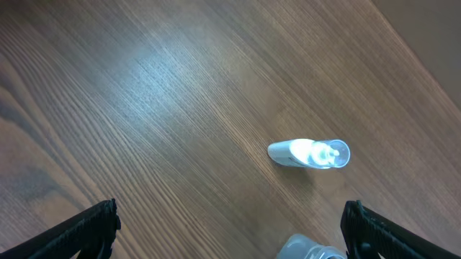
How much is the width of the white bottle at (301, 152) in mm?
33 millimeters
